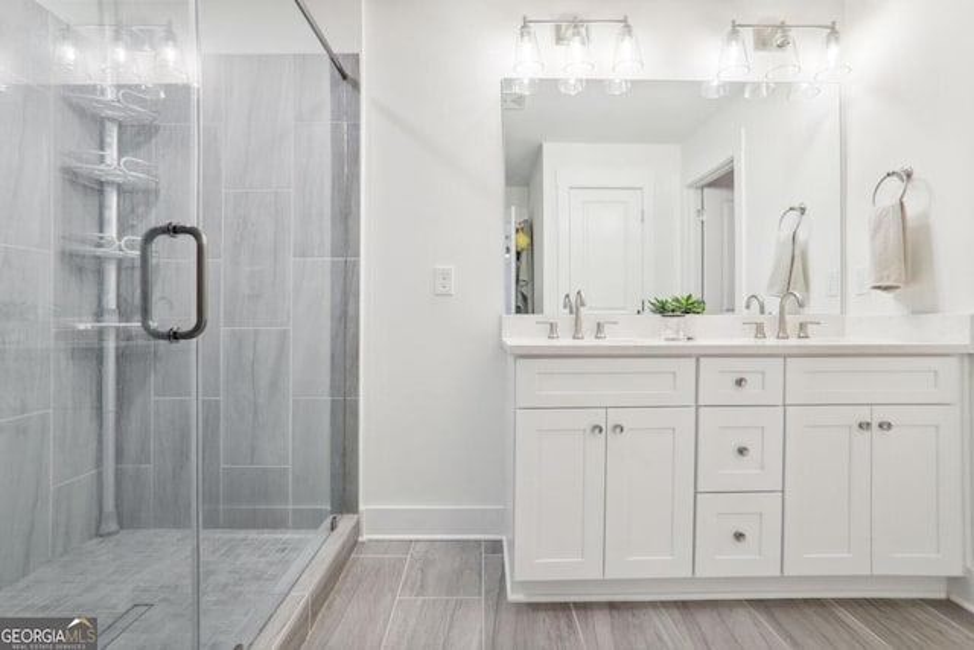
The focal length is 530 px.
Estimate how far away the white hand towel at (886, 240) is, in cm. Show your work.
Edge pixels: (887, 203), (889, 290)
Real size ≈ 30.9 cm
Size in the image = √((889 - 887)² + (290 - 203)²) = 87 px
Depth = focal length × real size / size in the image = 530 × 30.9 / 87 = 188.2 cm
